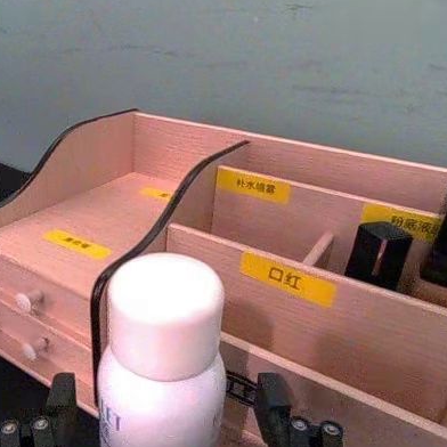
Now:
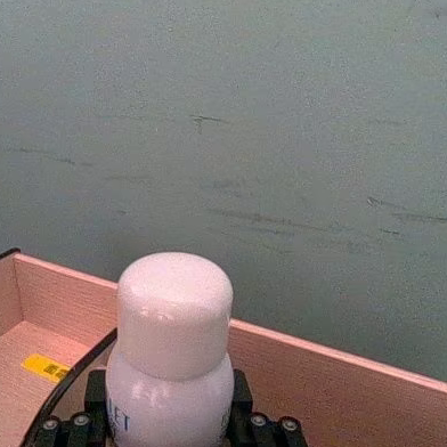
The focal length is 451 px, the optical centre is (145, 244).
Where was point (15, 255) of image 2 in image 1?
[135, 113]
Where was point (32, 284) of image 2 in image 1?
[147, 136]
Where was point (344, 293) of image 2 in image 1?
[400, 151]
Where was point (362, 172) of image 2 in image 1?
[426, 44]
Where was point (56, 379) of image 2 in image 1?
[169, 200]
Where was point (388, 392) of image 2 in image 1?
[436, 186]
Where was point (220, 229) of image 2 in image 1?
[300, 104]
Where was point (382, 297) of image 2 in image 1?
[431, 150]
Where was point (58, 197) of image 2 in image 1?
[158, 87]
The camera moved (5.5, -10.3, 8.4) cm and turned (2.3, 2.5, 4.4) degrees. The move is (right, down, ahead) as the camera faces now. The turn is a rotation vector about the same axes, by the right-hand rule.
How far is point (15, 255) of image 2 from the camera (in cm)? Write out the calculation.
Match in image 1: (135, 113)
Lens distortion: small
Corrected for the turn = (135, 113) rotated by (-2.3, -2.5, -4.4) degrees = (106, 134)
Parallax in y = 134 - 255 = -121 px
Pixels from centre = 134 - 244 = -110 px
Depth = (focal length · move down - pixels from centre · move ahead) / parallax = (451 · (-10.3) - (-110) · 8.4) / (-121) = (-4645.3 - (-924)) / (-121) = -3721.3 / (-121) = 30.8 cm
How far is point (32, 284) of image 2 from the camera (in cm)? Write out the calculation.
Match in image 1: (147, 136)
Lens distortion: small
Corrected for the turn = (147, 136) rotated by (-2.3, -2.5, -4.4) degrees = (120, 156)
Parallax in y = 156 - 284 = -128 px
Pixels from centre = 156 - 244 = -88 px
Depth = (focal length · move down - pixels from centre · move ahead) / parallax = (451 · (-10.3) - (-88) · 8.4) / (-128) = (-4645.3 - (-739.2)) / (-128) = -3906.1 / (-128) = 30.5 cm
